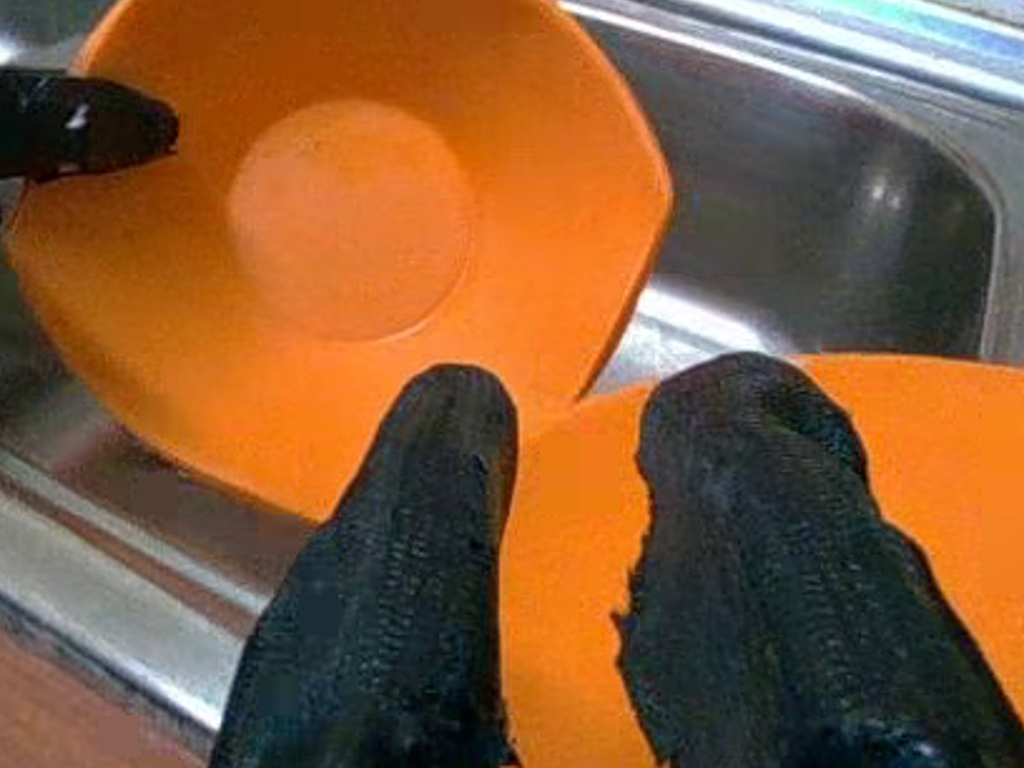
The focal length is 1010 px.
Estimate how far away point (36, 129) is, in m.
0.277
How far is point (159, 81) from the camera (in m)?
0.328
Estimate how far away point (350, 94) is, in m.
0.349
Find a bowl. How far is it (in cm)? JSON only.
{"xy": [327, 214], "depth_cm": 35.6}
